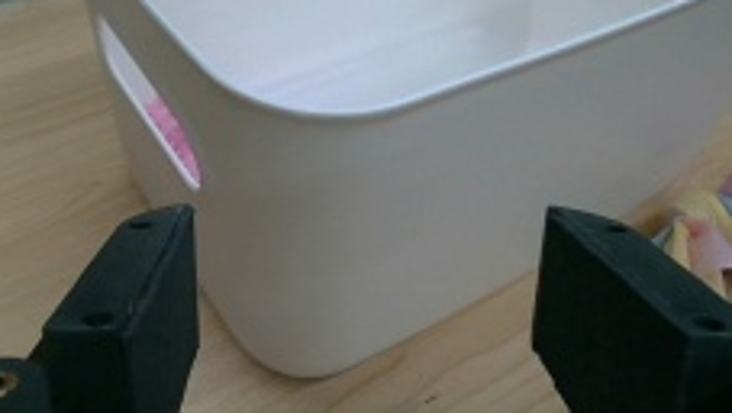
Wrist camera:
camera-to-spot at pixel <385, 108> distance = 0.162 m
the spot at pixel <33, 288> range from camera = 0.286 m
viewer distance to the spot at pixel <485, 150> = 0.202 m
